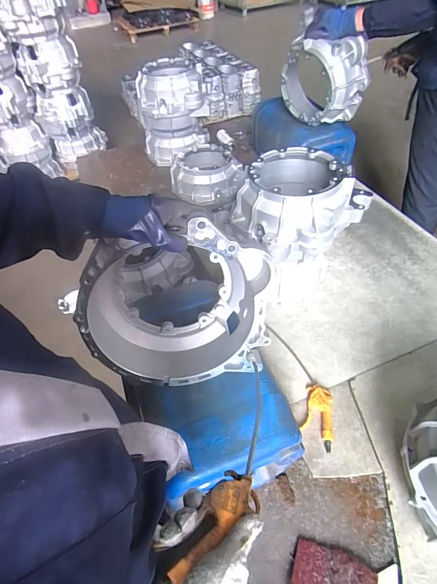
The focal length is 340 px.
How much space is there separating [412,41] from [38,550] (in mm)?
1623

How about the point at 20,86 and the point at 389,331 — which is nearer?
the point at 389,331

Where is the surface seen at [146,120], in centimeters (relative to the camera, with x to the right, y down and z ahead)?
(-33.4, -78.9, 156.6)

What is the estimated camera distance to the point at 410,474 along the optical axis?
2.034ft

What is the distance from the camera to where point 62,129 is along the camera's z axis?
205.6cm

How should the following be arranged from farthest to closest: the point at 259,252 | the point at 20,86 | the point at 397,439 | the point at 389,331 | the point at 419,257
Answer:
the point at 20,86 → the point at 419,257 → the point at 389,331 → the point at 397,439 → the point at 259,252

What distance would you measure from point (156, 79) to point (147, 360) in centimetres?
126.2

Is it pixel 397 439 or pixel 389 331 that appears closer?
pixel 397 439

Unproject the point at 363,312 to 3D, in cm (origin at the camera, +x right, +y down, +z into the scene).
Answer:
(44.1, 6.5, 103.6)

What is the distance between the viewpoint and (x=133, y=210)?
1.488 ft

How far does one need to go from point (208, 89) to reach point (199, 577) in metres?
1.727

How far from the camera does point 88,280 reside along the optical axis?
521mm

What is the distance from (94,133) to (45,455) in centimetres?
241.6

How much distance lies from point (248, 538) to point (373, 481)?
55.2cm

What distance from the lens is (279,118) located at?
1.499 m

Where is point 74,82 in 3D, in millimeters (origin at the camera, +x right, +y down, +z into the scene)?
(-819, -1189, 1924)

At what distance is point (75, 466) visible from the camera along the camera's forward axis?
172 mm

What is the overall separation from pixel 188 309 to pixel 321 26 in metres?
0.994

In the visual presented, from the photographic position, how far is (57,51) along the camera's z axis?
5.870 ft

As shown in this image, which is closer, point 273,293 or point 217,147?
point 273,293

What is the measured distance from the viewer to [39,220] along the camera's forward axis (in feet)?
1.239

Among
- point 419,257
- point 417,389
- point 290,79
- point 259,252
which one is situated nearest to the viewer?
point 259,252

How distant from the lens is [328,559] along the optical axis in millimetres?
658
